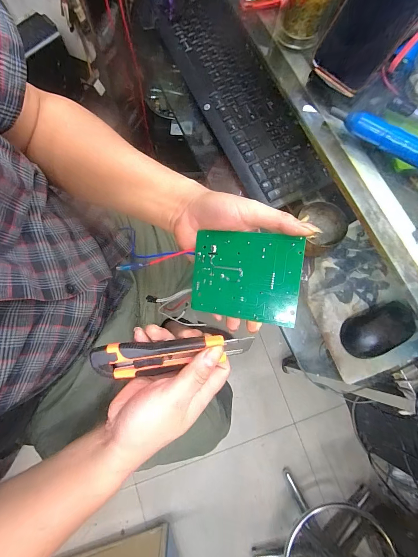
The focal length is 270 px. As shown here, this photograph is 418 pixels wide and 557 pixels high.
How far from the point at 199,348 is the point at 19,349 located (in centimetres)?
19.3

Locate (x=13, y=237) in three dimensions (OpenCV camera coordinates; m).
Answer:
(-0.199, -0.042, 0.262)

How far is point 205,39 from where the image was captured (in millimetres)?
535

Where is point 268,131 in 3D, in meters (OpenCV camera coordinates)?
(0.101, -0.259, 0.493)

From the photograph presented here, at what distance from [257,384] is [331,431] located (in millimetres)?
343

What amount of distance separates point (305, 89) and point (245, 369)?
0.961 meters

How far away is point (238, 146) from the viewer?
0.490 m

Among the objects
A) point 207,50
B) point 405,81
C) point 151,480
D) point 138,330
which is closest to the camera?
point 138,330

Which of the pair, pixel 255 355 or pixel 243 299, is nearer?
pixel 243 299

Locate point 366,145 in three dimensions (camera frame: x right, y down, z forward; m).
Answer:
(0.204, -0.174, 0.376)

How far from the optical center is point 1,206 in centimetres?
23.3

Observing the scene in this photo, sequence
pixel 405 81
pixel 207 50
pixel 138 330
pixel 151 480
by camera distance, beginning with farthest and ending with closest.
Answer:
pixel 151 480 > pixel 207 50 > pixel 405 81 > pixel 138 330

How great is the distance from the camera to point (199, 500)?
103.0 centimetres

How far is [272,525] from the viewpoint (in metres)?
1.044

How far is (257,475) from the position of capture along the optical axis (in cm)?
105.9

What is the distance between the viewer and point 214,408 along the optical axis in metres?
0.525

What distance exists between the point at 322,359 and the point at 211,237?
279 mm

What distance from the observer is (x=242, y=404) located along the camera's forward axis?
3.640ft

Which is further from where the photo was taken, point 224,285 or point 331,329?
point 331,329

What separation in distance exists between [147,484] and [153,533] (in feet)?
0.483

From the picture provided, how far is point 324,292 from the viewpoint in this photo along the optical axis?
0.457 metres

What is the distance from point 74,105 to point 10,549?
0.469 m

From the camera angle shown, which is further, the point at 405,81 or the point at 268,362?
the point at 268,362
